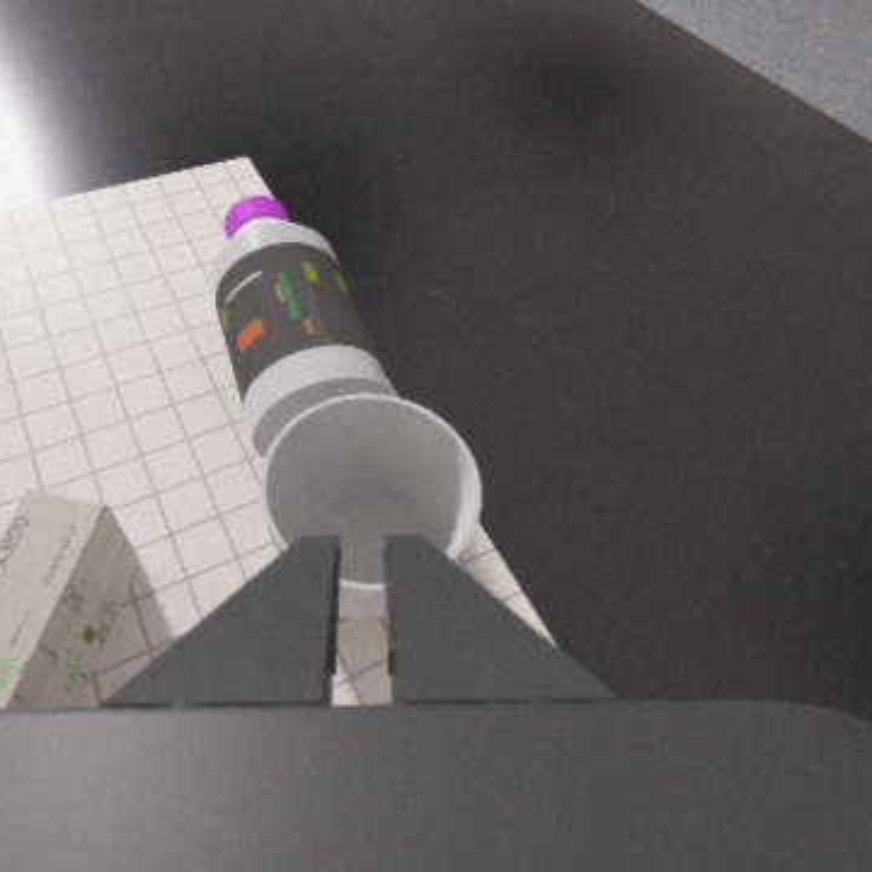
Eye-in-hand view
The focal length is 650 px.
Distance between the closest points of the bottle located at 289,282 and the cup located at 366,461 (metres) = 0.01
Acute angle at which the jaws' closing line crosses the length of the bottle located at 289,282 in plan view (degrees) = 72
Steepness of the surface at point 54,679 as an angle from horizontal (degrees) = 90
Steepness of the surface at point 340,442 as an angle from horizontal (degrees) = 81
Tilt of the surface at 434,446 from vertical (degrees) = 6
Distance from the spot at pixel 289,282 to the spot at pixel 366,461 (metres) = 0.07
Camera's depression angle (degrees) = 56
